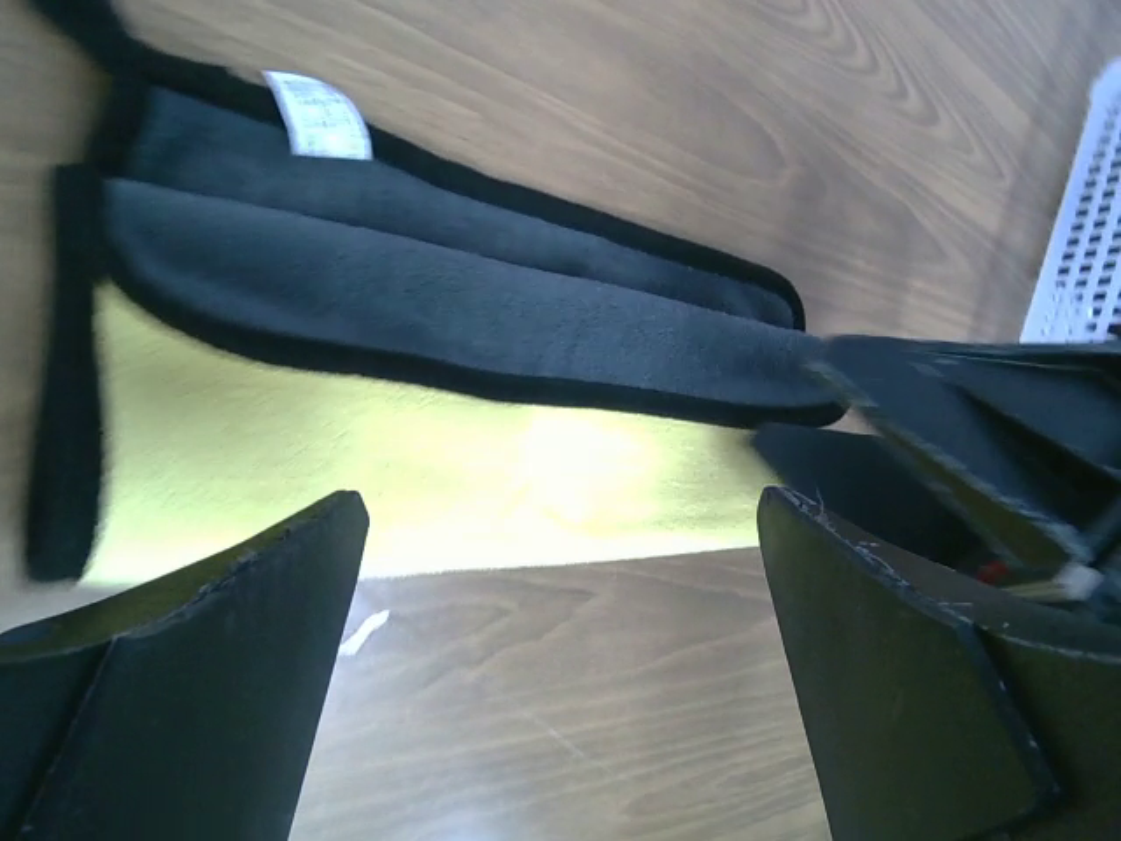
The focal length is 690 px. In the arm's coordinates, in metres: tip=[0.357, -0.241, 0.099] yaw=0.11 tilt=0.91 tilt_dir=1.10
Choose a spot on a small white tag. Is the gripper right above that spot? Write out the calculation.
Small white tag: pixel (324, 123)
Going straight down, the gripper lands at: (398, 433)
Gap right in the picture: about -0.018 m
Gap up in the picture: about 0.091 m
Picture right, in the arm's axes = (cos(yaw), sin(yaw)) = (cos(0.11), sin(0.11)) = (0.994, 0.110)
Picture up, in the arm's axes = (-sin(yaw), cos(yaw)) = (-0.110, 0.994)
Move = gap right * picture right + gap up * picture up = -0.018 * (0.994, 0.110) + 0.091 * (-0.110, 0.994) = (-0.028, 0.088) m
Goal = tip + move = (0.357, -0.241) + (-0.028, 0.088) = (0.329, -0.153) m
Length of the move = sqrt((-0.028)^2 + 0.088^2) = 0.092 m
Lined up (within 0.02 m)? 0.092 >= 0.02, so no
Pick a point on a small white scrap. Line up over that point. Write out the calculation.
Small white scrap: pixel (375, 621)
Going straight down, the gripper lands at: (398, 433)
Gap right in the picture: about -0.009 m
Gap up in the picture: about -0.064 m
Picture right, in the arm's axes = (cos(yaw), sin(yaw)) = (cos(0.11), sin(0.11)) = (0.994, 0.110)
Picture up, in the arm's axes = (-sin(yaw), cos(yaw)) = (-0.110, 0.994)
Move = gap right * picture right + gap up * picture up = -0.009 * (0.994, 0.110) + (-0.064) * (-0.110, 0.994) = (-0.002, -0.065) m
Goal = tip + move = (0.357, -0.241) + (-0.002, -0.065) = (0.355, -0.306) m
Length of the move = sqrt((-0.002)^2 + (-0.065)^2) = 0.065 m
Lined up to begin with (within 0.02 m)? 0.065 >= 0.02, so no
